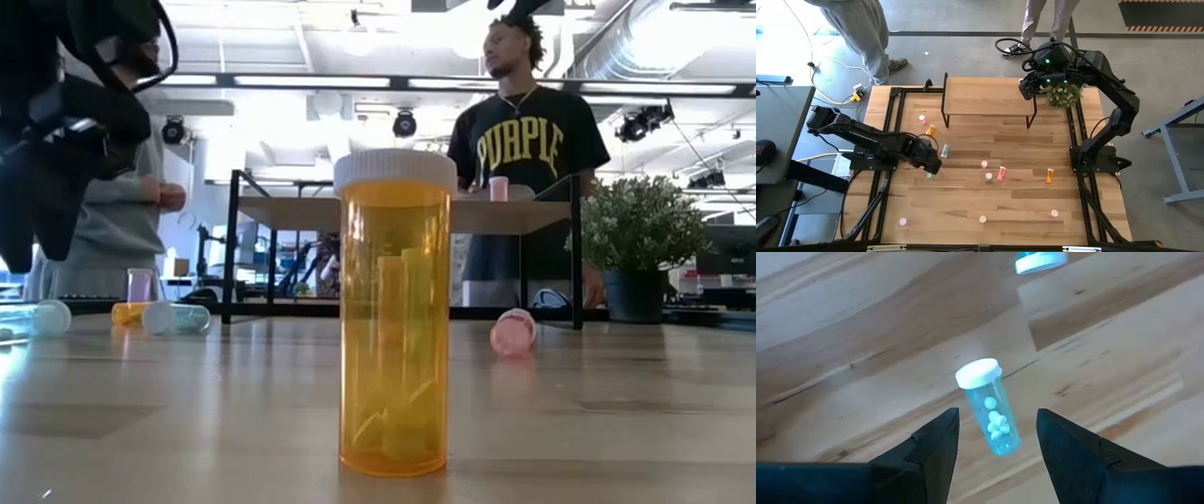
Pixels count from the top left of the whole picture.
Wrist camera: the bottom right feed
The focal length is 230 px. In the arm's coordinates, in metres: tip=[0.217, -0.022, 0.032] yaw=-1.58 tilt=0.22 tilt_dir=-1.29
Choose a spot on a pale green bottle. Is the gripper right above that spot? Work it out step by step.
Pale green bottle: at (990, 409)
Going straight down, the gripper lands at: (983, 391)
Offset right in the image: about 0.005 m
Offset up in the image: about -0.014 m
Image right, in the arm's axes = (cos(yaw), sin(yaw)) = (cos(-1.58), sin(-1.58)) = (-0.009, -1.000)
Image up, in the arm's axes = (-sin(yaw), cos(yaw)) = (1.000, -0.009)
Move = offset right * image right + offset up * image up = 0.005 * (-0.009, -1.000) + (-0.014) * (1.000, -0.009) = (-0.014, -0.005) m
Goal = tip + move = (0.217, -0.022) + (-0.014, -0.005) = (0.203, -0.027) m
Length of the move = sqrt((-0.014)^2 + (-0.005)^2) = 0.015 m
Lined up (within 0.02 m)? 0.015 < 0.02, so yes
